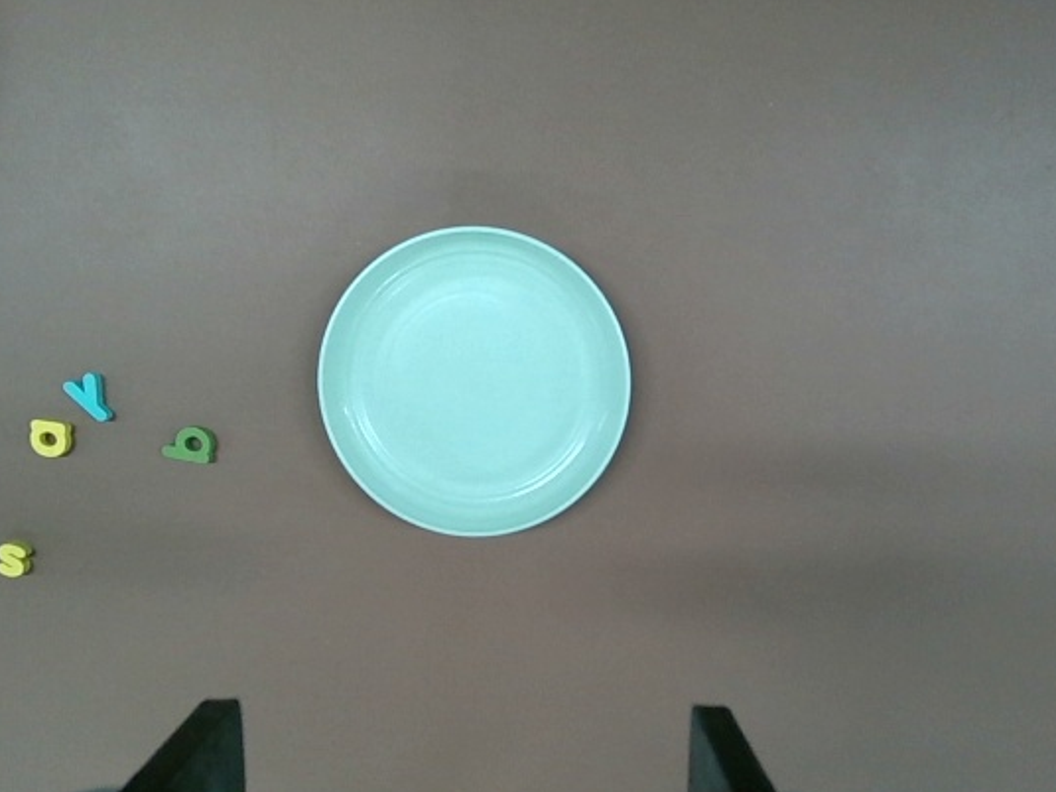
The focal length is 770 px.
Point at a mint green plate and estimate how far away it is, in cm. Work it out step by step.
Location: (475, 377)
Edge pixels: (318, 381), (629, 381)
Span in the image = 629 − 318 = 311 px
Physical span ≈ 19.9 cm
Depth = focal length × physical span / span in the image = 770 × 19.9 / 311 = 49.3 cm
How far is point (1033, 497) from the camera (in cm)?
51.9
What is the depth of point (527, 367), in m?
0.503
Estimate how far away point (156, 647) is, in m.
0.558
